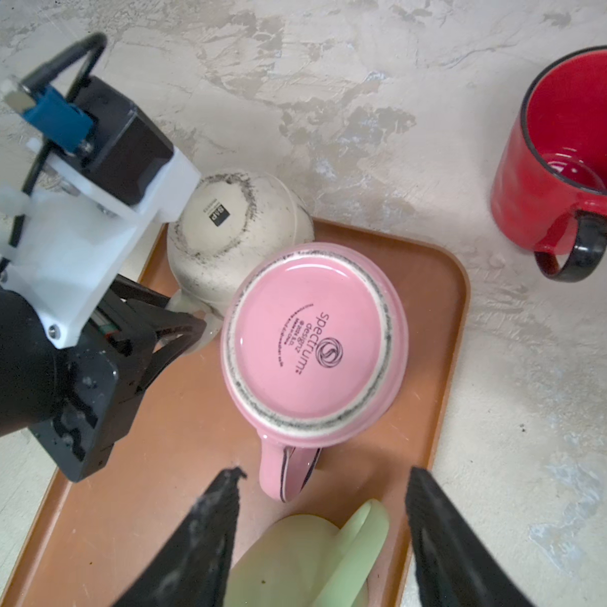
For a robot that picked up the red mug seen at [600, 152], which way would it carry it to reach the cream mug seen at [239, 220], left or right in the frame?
left
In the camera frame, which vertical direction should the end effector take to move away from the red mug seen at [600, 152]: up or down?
down
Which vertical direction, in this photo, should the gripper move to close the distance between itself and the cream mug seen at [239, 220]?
up
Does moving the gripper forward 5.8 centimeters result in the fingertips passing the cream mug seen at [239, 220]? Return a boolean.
false
